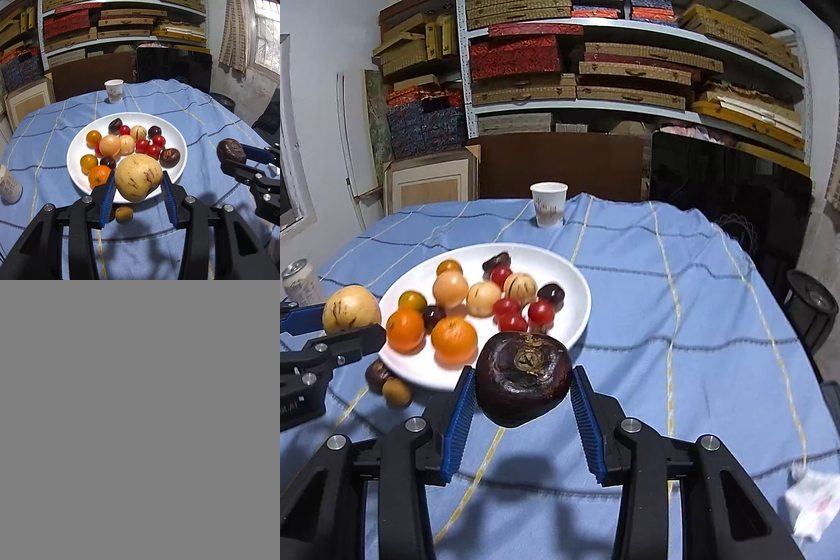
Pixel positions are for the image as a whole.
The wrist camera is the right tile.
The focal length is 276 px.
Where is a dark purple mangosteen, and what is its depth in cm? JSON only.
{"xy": [523, 384], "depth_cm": 10.3}
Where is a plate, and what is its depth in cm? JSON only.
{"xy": [568, 277], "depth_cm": 34.6}
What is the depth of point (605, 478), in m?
0.06
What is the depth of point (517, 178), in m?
1.31
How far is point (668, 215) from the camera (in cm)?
56.2
